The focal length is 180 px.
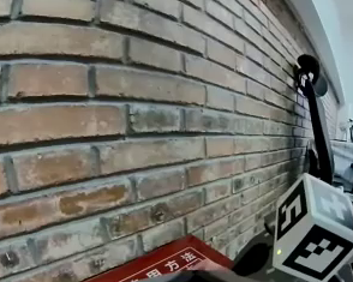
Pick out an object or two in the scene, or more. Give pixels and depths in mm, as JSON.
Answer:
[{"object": "box", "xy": [150, 270], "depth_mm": 253}]

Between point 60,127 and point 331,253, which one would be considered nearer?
point 331,253

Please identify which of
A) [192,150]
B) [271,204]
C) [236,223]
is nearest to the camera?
[192,150]

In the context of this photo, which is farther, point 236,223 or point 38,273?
point 236,223

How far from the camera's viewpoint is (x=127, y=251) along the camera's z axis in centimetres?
29.6

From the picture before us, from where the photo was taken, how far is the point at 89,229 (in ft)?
0.83

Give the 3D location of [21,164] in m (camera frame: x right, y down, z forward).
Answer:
(-0.207, 0.021, 0.202)

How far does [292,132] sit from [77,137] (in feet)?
3.09

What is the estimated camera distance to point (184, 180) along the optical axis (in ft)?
1.26

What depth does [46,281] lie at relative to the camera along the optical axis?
199 millimetres

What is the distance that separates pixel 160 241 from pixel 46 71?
36.4 cm

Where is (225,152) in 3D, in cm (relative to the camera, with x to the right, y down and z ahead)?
(12.9, 3.0, 47.4)

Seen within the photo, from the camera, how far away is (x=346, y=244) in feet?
0.33

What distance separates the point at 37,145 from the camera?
0.714 feet

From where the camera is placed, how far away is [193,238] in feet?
1.17

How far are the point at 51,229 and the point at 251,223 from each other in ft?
2.13

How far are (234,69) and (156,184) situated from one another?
378mm

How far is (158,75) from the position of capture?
33.9 centimetres
